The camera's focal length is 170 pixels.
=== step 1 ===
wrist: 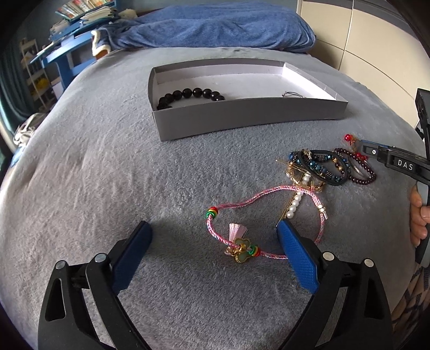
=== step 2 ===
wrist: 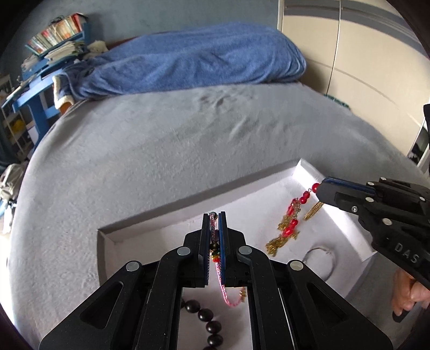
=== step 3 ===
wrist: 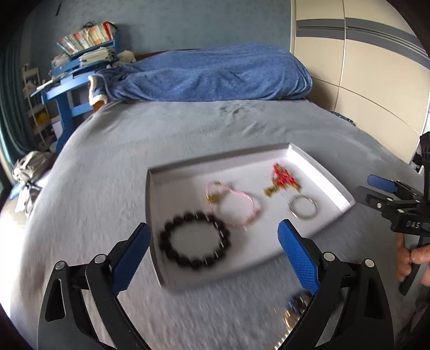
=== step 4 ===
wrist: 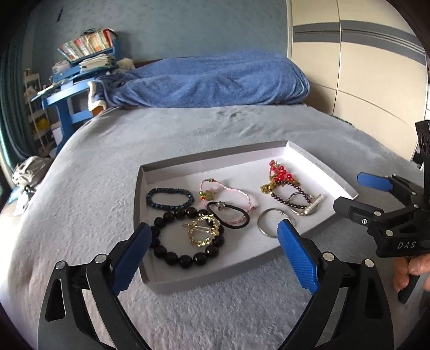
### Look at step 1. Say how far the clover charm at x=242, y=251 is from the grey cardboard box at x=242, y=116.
12.8 cm

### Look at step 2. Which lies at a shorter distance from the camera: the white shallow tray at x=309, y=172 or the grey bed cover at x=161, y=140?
the white shallow tray

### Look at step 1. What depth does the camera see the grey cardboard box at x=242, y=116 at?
16.0 cm

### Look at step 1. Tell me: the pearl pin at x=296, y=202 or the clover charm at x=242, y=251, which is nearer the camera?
the clover charm

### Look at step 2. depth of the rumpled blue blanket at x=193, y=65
64.3 cm

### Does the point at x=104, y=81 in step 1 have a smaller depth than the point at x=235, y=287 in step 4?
nope

